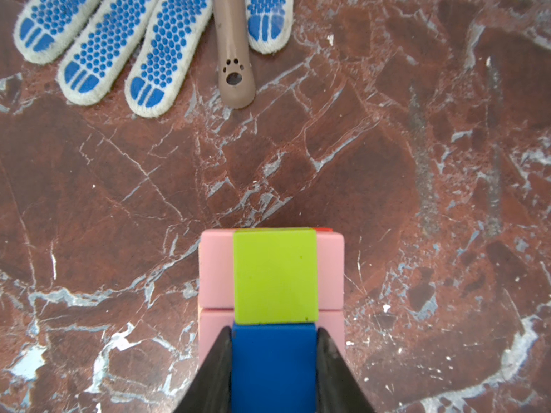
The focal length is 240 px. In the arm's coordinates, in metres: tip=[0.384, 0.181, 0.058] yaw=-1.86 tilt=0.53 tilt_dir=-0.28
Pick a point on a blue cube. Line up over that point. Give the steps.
Blue cube: at (273, 366)
Going straight down, the gripper lands at: (268, 338)
Gap right in the picture ~ 0.002 m
Gap up in the picture ~ -0.004 m
Picture right, in the arm's axes = (cos(yaw), sin(yaw)) = (cos(-1.86), sin(-1.86)) = (-0.285, -0.958)
Picture up, in the arm's axes = (-sin(yaw), cos(yaw)) = (0.958, -0.285)
Move = gap right * picture right + gap up * picture up = 0.002 * (-0.285, -0.958) + (-0.004) * (0.958, -0.285) = (-0.004, -0.001) m
Goal = tip + move = (0.384, 0.181) + (-0.004, -0.001) = (0.380, 0.180) m
Length of the move = sqrt((-0.004)**2 + (-0.001)**2) = 0.004 m
Lined up already (within 0.02 m)? 0.004 < 0.02, so yes
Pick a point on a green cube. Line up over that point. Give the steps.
Green cube: at (274, 276)
Going straight down, the gripper lands at: (268, 338)
Gap right in the picture ~ 0.002 m
Gap up in the picture ~ 0.025 m
Picture right, in the arm's axes = (cos(yaw), sin(yaw)) = (cos(-1.86), sin(-1.86)) = (-0.285, -0.958)
Picture up, in the arm's axes = (-sin(yaw), cos(yaw)) = (0.958, -0.285)
Move = gap right * picture right + gap up * picture up = 0.002 * (-0.285, -0.958) + 0.025 * (0.958, -0.285) = (0.023, -0.009) m
Goal = tip + move = (0.384, 0.181) + (0.023, -0.009) = (0.407, 0.172) m
Length of the move = sqrt(0.023**2 + (-0.009)**2) = 0.025 m
Lined up already (within 0.02 m)? 0.025 >= 0.02, so no
